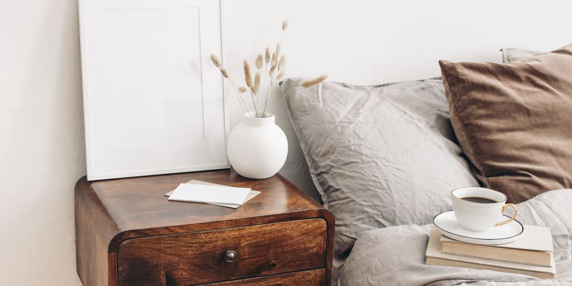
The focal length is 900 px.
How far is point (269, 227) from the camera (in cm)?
155.8
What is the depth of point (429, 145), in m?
1.84
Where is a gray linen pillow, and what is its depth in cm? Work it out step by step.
Pixel: (378, 153)
Edge pixels: (280, 86), (450, 199)
Span in pixels = sqrt((450 - 280)^2 + (199 - 86)^2) = 204 px
Real span: about 40.7 cm
Depth = focal length * real span / span in pixels = 900 * 40.7 / 204 = 179.6 cm
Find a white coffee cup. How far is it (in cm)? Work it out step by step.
Pixel: (480, 208)
Edge pixels: (453, 203), (516, 214)
Span in pixels = sqrt((516 - 453)^2 + (214 - 203)^2) = 64 px
Real span: about 10.8 cm
Depth = focal length * real span / span in pixels = 900 * 10.8 / 64 = 151.9 cm
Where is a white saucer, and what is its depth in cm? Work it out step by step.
Pixel: (477, 237)
Edge pixels: (433, 223), (520, 235)
Span in pixels = sqrt((520 - 433)^2 + (235 - 223)^2) = 88 px
Real span: about 14.9 cm
Depth = focal length * real span / span in pixels = 900 * 14.9 / 88 = 152.4 cm
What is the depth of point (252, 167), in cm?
173.6
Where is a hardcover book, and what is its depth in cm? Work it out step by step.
Pixel: (482, 263)
Edge pixels: (427, 251), (554, 274)
Span in pixels = sqrt((554 - 427)^2 + (274 - 251)^2) = 129 px
Real span: about 21.4 cm
Depth = focal length * real span / span in pixels = 900 * 21.4 / 129 = 149.3 cm
